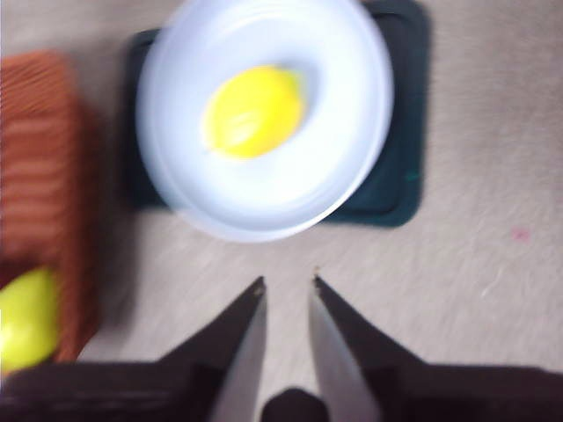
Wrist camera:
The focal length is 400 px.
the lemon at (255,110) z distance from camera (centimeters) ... 26
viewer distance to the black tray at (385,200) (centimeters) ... 28
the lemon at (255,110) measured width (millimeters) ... 69
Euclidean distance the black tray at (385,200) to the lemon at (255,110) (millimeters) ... 108
